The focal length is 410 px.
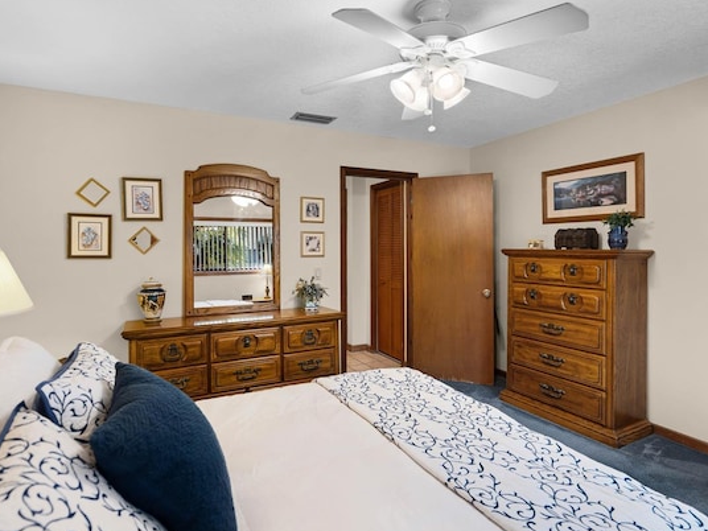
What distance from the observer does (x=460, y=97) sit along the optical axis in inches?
76.1

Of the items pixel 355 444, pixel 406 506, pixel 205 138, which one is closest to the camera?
pixel 406 506

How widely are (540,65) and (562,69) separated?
18cm

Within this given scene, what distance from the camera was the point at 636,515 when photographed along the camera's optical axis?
3.55 feet

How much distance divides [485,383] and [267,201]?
2838mm

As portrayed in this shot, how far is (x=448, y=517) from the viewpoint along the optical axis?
108 cm

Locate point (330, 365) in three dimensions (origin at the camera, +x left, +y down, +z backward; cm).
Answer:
(20, 84, -343)

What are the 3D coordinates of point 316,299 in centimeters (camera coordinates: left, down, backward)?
(35, 30, -366)

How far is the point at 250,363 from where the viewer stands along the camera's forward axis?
3097 millimetres

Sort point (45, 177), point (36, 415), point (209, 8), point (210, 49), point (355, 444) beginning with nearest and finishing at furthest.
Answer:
point (36, 415), point (355, 444), point (209, 8), point (210, 49), point (45, 177)

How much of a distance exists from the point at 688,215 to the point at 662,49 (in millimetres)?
1196

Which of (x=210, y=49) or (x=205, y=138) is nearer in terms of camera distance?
(x=210, y=49)

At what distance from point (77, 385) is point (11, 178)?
98.8 inches

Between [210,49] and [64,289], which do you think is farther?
[64,289]

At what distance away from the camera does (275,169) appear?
3657 mm

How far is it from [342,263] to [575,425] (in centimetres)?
233

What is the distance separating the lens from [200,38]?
7.12 ft

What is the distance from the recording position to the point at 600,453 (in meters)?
2.84

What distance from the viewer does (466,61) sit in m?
1.88

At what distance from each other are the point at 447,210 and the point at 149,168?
112 inches

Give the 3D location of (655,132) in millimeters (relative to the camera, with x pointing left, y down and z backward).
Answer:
(-2250, -993, -3113)

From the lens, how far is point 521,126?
3908 millimetres

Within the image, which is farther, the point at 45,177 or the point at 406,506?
the point at 45,177
